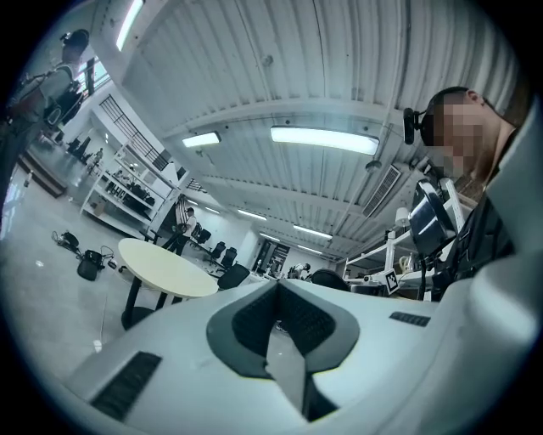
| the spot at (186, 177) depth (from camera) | 5.04m |
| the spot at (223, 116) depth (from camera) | 2.36m |
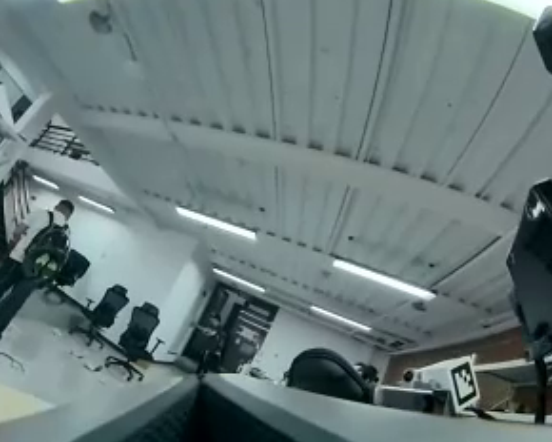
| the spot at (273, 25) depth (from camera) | 2.37m |
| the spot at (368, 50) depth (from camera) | 2.32m |
